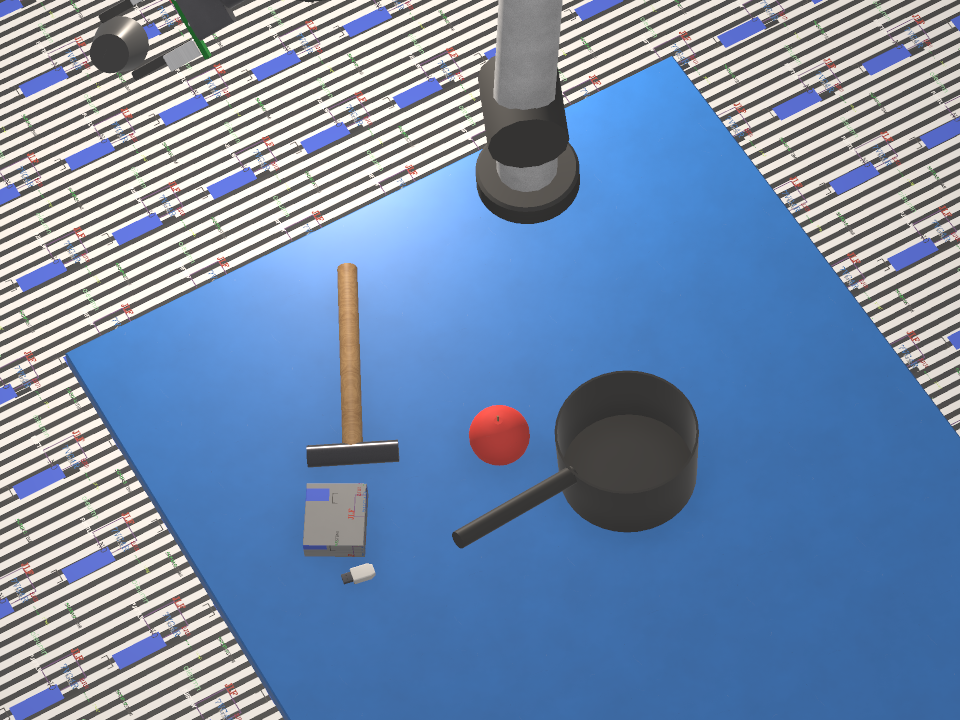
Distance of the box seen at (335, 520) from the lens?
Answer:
4.63 meters
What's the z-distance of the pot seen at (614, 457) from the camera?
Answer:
4.69 meters
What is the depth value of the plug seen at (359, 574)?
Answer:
4.61 meters
